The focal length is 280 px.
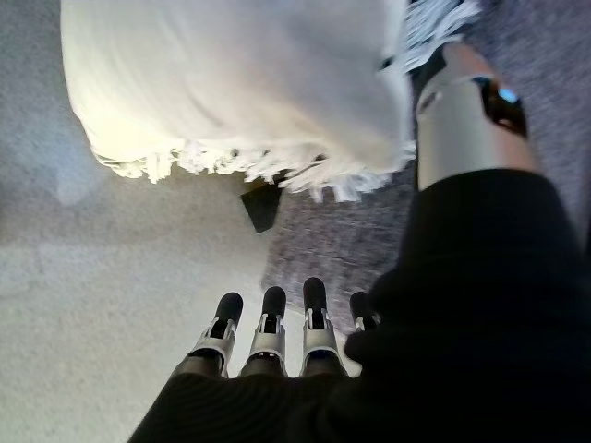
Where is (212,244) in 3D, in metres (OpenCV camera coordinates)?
(-0.130, 0.029, 0.454)

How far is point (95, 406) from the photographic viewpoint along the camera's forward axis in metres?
0.372

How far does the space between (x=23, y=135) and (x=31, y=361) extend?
256 millimetres

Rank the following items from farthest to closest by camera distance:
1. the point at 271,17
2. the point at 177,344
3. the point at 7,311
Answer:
1. the point at 177,344
2. the point at 7,311
3. the point at 271,17

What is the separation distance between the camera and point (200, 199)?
1.413 feet

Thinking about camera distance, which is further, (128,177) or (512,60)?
(128,177)

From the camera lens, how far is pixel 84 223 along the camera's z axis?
0.343 m

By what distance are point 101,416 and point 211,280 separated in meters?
0.225

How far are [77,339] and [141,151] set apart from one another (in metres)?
0.248

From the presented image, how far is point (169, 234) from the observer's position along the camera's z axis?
40.9 centimetres

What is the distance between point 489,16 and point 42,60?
1.350 ft

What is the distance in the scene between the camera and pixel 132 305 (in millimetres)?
389

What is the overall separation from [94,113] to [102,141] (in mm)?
43

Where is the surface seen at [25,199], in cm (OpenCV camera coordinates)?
(-29.3, -2.9, 30.7)

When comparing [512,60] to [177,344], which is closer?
[512,60]

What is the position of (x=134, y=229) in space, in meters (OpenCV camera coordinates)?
(-0.214, 0.004, 0.379)

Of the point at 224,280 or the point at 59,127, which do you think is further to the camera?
the point at 224,280

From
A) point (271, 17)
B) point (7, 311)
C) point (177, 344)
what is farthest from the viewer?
point (177, 344)

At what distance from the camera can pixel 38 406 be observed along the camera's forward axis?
331mm

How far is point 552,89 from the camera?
151 millimetres

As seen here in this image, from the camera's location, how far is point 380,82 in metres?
0.109

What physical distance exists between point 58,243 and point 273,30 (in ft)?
1.170

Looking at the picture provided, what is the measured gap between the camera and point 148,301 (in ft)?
1.315
